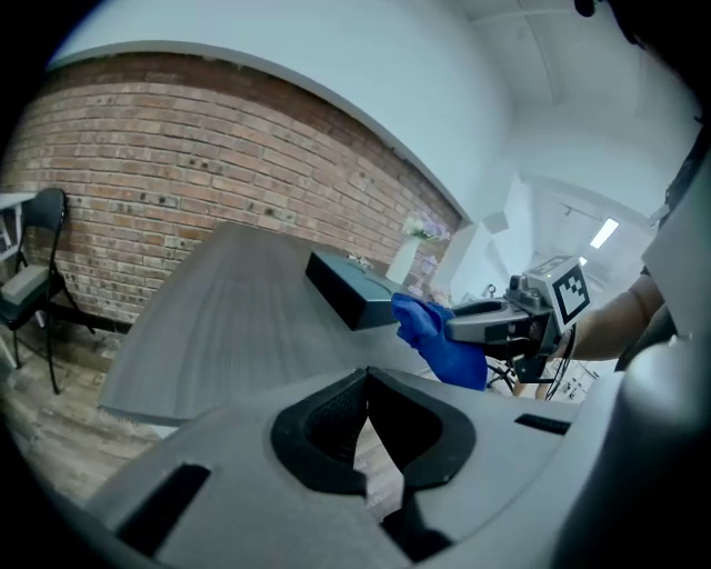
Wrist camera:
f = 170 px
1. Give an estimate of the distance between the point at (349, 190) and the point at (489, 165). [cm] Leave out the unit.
133.9
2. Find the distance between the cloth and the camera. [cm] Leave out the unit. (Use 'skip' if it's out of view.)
18.1
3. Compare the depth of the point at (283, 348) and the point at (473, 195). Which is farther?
point at (473, 195)
